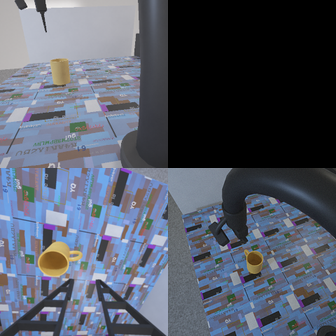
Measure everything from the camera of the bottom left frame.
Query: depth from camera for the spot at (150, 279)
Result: approximately 14.1 inches
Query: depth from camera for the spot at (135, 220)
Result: approximately 10.3 inches
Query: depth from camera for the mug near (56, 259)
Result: approximately 10.6 inches
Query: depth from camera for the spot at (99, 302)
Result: approximately 14.4 inches
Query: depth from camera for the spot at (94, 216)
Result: approximately 9.6 inches
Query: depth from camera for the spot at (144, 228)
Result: approximately 10.9 inches
